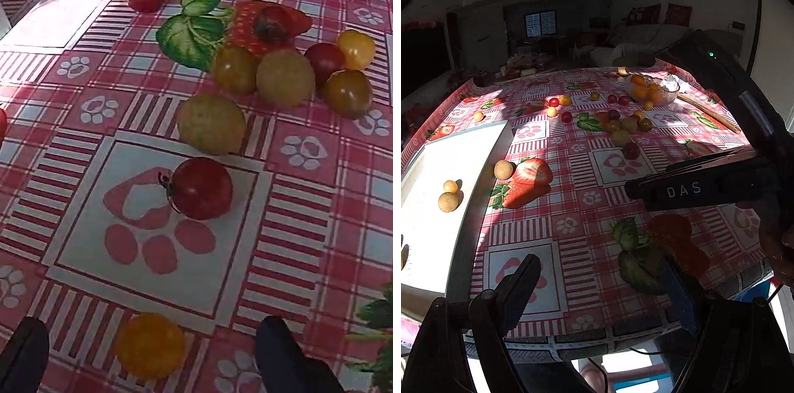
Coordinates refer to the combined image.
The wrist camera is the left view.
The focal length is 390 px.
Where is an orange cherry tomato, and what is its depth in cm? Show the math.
Position in the image: (149, 346)
Endpoints: (119, 327), (180, 367)
Span in the image = √((180 - 119)² + (367 - 327)²) = 73 px
True span ≈ 2.3 cm
Depth = focal length · true span / span in the image = 390 · 2.3 / 73 = 12.3 cm
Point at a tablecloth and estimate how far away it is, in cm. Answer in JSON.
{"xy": [319, 249], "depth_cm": 13.3}
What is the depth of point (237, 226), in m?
0.143
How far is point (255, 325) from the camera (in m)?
0.125
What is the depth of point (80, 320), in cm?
13.6
